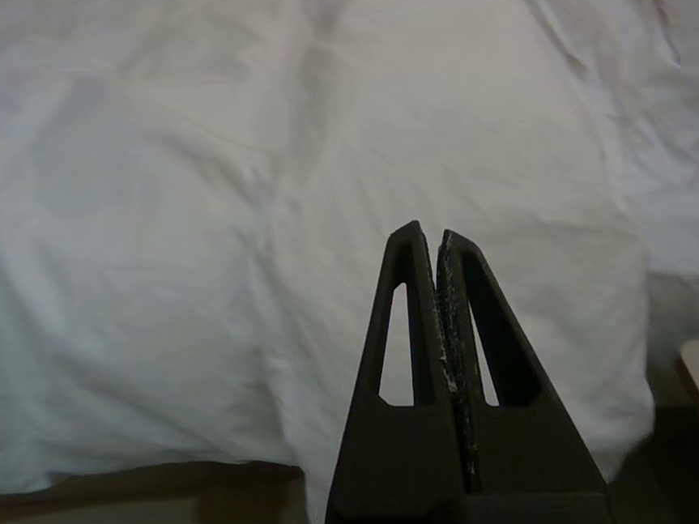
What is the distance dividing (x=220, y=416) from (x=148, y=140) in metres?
0.28

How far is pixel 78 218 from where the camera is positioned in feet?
1.68

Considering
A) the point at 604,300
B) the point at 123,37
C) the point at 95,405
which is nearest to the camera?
the point at 604,300

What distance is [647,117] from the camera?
20.22 inches

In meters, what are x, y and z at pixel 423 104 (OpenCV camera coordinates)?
(0.067, -0.140, 0.460)

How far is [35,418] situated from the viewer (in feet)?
1.67

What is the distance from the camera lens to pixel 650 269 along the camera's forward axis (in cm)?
46.0

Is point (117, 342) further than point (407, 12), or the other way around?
point (407, 12)

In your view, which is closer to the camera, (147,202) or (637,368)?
(637,368)

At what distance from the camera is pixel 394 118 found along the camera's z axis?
1.489 feet

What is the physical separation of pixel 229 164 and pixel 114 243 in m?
0.13

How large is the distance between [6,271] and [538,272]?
0.47 metres

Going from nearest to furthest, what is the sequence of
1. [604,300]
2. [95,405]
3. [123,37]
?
[604,300] < [95,405] < [123,37]

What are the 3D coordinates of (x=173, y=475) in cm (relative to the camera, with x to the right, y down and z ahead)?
(-28.8, 35.3, 87.9)

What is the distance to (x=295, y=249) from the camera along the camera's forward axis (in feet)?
1.37

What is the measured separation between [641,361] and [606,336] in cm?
4.1

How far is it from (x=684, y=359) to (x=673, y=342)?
46 millimetres

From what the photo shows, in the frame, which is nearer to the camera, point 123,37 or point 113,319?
point 113,319

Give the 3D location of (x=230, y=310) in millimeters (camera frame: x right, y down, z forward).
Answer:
(-102, 43, 464)

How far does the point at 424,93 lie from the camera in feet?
1.54

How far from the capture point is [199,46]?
0.72 metres

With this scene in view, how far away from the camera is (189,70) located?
25.63 inches
